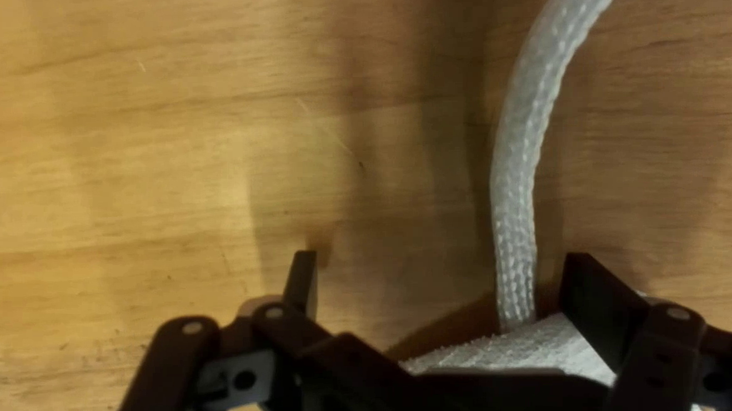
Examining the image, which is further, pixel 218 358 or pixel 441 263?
pixel 441 263

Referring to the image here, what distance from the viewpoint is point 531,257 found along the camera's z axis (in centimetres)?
15.9

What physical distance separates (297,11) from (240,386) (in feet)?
0.361

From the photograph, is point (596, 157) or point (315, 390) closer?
point (315, 390)

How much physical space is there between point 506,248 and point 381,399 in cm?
9.4

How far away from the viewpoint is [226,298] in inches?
7.12

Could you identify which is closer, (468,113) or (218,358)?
(218,358)

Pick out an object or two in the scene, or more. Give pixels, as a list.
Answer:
- white braided rope [515,163]

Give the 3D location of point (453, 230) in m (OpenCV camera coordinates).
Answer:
(0.032, 0.009, 0.167)

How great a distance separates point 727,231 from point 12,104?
25.3cm

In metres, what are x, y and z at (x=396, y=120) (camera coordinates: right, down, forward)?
(0.010, -0.028, 0.154)

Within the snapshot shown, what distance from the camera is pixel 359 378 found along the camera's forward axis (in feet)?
0.272

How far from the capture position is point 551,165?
0.516ft

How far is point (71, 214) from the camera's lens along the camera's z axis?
17.1 cm

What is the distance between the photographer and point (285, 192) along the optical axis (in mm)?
164

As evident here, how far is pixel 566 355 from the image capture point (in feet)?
0.528

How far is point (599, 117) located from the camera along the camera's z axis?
15.1 cm

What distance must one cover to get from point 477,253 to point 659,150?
0.224 ft
